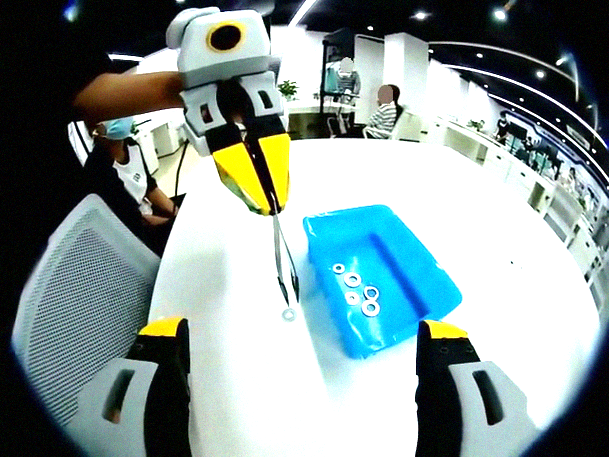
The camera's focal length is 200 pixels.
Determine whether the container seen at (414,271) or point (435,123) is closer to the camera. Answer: The container seen at (414,271)
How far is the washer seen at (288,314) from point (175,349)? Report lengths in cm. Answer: 14.4 centimeters
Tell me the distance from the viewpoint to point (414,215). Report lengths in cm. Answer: 33.7 centimeters
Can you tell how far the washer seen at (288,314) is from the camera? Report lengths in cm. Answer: 19.9 centimeters
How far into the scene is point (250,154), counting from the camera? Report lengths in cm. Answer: 11.2 centimeters
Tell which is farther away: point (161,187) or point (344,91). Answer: Point (161,187)
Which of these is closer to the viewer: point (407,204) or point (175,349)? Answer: Point (175,349)
